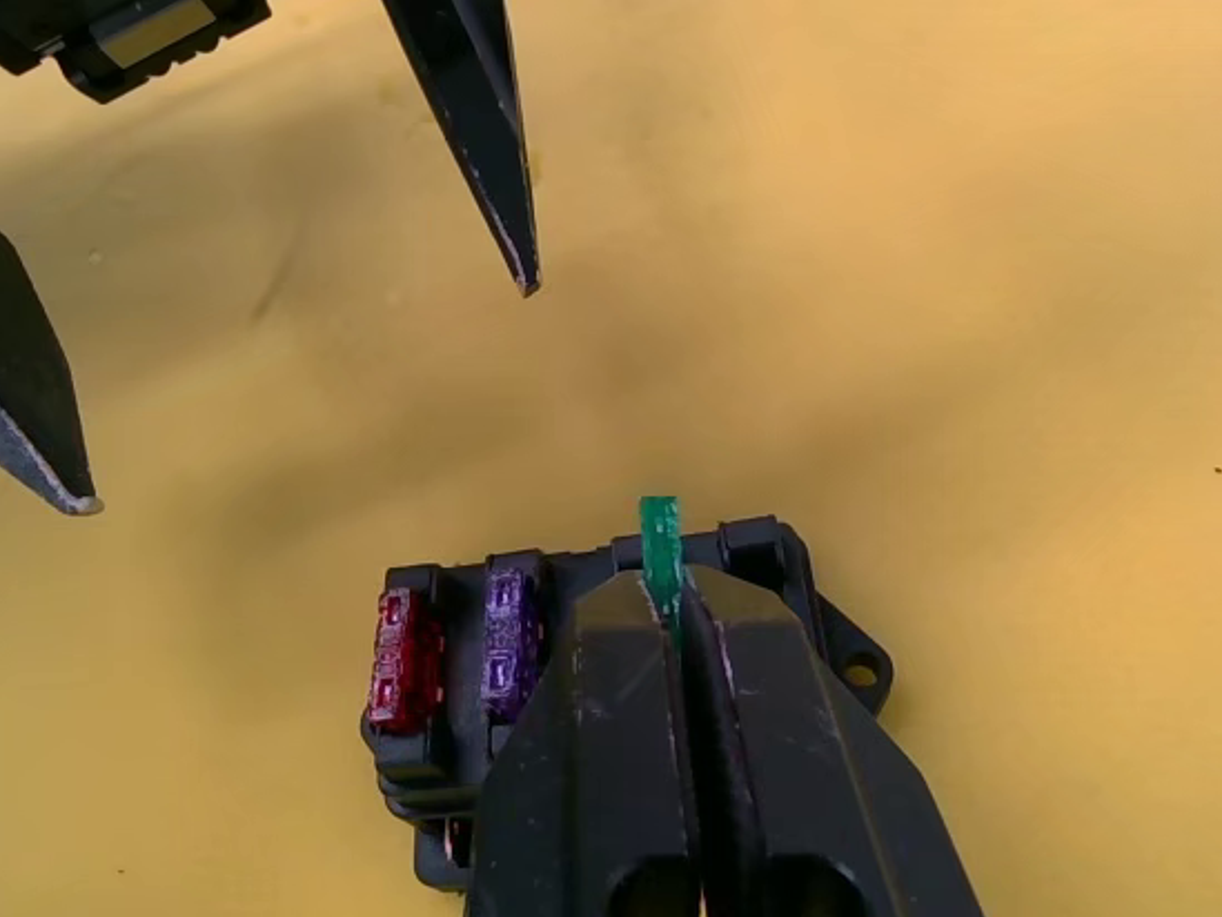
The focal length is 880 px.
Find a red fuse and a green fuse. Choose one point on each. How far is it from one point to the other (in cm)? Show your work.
Red fuse: at (406, 688), depth ≈ 12.1 cm
Green fuse: at (659, 508), depth ≈ 10.7 cm
Gap in the image plane ≈ 4.2 cm
Depth gap = 12.1 - 10.7 = 1.4 cm
Total distance = sqrt(gap in the image plane^2 + depth gap^2) = sqrt(4.2^2 + 1.4^2) = 4.4 cm
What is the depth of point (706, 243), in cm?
18.1
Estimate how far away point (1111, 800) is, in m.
0.115
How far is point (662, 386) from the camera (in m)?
0.167
